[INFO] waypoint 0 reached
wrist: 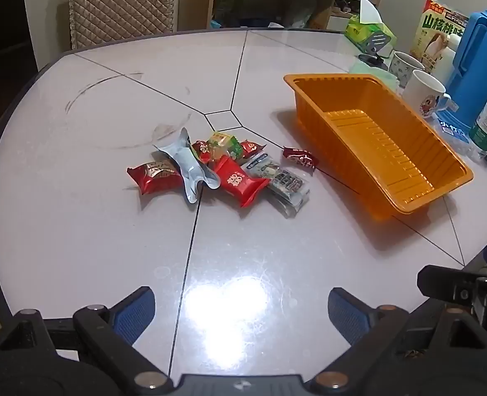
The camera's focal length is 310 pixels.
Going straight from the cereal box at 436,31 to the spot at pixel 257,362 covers 34.9 inches.
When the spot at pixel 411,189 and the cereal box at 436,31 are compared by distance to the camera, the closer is the spot at pixel 411,189.
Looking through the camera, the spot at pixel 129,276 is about 11.4 inches away.
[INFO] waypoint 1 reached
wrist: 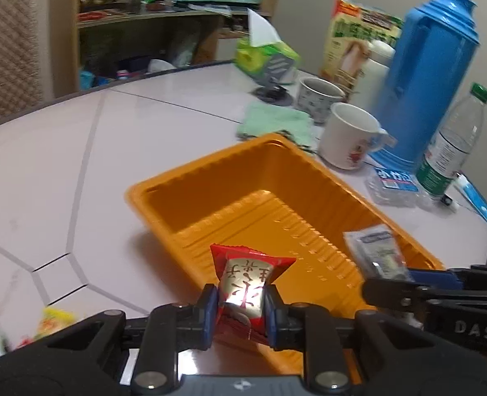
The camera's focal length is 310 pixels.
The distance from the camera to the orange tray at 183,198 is 12.4 inches.
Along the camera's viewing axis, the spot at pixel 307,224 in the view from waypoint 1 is 14.9 inches out.
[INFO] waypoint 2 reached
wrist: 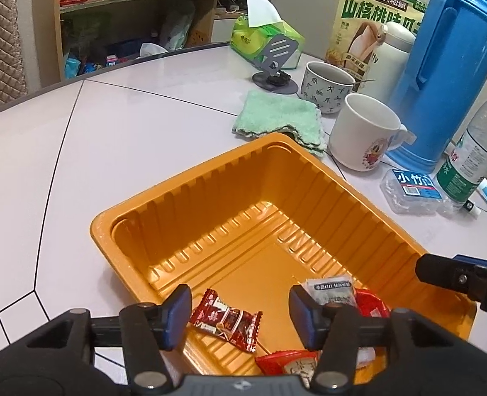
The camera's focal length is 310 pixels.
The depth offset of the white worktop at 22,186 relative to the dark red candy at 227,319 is 2.6 inches.
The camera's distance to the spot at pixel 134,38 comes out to 47.1 inches.
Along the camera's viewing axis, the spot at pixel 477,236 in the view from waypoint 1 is 17.7 inches out.
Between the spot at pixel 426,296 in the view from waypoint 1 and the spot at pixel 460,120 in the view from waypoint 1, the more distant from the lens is the spot at pixel 460,120 in the view from waypoint 1.
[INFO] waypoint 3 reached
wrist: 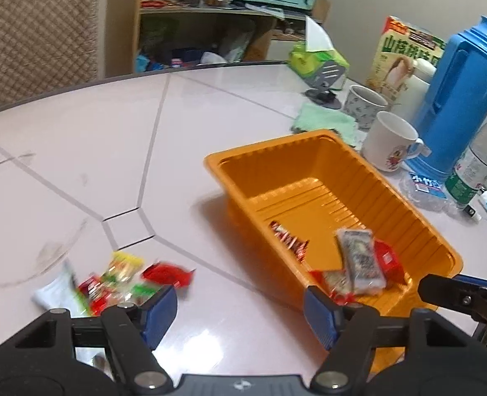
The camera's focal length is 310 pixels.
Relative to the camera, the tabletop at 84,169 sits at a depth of 14.6 inches.
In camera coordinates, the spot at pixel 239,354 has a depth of 10.1 inches.
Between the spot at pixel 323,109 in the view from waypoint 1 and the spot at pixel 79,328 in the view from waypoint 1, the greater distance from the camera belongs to the spot at pixel 323,109 in the view from waypoint 1.
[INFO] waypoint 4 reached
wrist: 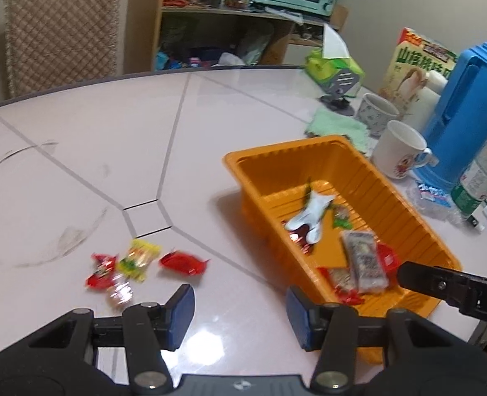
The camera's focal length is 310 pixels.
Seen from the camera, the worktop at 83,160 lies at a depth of 15.3 inches.
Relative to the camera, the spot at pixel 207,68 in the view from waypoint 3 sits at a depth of 26.1 inches.
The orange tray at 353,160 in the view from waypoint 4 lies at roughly 17.1 inches from the camera.
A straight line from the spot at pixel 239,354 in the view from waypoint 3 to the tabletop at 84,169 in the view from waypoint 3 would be 11.7 inches long.
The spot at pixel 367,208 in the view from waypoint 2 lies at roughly 10.6 inches from the camera.
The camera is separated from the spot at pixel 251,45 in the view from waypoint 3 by 50.2 inches.
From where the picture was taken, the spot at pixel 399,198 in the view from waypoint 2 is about 14.5 inches away.
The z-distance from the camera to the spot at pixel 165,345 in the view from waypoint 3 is 9.7 inches.
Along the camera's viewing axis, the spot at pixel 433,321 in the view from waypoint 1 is 4.9 inches out.
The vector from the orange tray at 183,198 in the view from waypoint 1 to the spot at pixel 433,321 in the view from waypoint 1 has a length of 10.0 inches.
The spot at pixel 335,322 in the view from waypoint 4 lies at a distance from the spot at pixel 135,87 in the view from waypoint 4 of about 22.8 inches.
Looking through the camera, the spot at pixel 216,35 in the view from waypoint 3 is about 54.6 inches away.
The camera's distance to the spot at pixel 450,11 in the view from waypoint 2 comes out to 11.1 inches.
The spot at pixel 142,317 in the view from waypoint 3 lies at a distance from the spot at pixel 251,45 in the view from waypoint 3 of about 54.6 inches.
